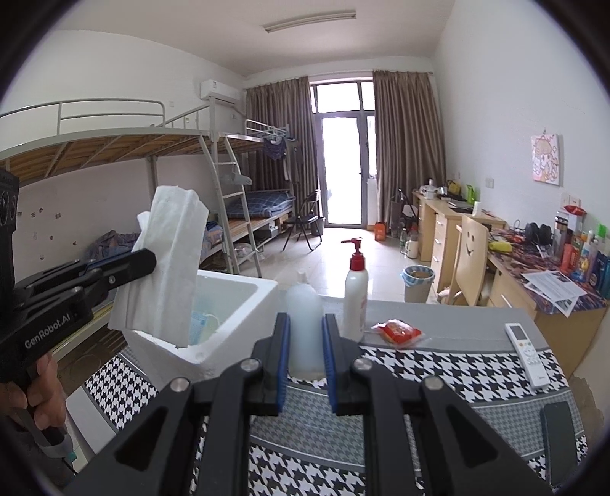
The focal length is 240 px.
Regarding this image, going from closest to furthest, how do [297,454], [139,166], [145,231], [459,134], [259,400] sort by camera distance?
[259,400] → [145,231] → [297,454] → [139,166] → [459,134]

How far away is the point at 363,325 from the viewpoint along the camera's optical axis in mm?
409

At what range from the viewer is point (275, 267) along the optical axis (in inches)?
104.82

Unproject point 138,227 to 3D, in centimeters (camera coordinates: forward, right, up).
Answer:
(208.4, -182.9, 35.3)

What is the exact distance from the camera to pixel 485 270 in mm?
878

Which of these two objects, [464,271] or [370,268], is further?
[370,268]

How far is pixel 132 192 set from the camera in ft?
6.374

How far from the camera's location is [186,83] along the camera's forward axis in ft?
7.438

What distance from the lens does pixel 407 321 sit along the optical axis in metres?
0.459

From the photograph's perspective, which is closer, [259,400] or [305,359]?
[259,400]

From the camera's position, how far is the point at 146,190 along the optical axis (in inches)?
83.80

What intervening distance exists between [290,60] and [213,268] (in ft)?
11.891

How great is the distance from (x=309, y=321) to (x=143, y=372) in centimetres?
42.6

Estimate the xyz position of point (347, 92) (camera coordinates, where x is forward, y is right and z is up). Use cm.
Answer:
(321.9, 71.7, 286.3)

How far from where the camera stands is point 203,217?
0.572 ft

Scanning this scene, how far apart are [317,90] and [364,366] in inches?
174.97

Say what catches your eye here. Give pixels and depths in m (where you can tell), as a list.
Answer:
- box (244,301)
- dark phone (558,442)
- white remote (527,355)
- translucent plastic bottle (302,324): 0.118 m
- red snack packet (398,332): 0.400 m
- towel (167,267): 0.144 m

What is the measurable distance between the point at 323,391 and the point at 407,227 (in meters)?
3.039
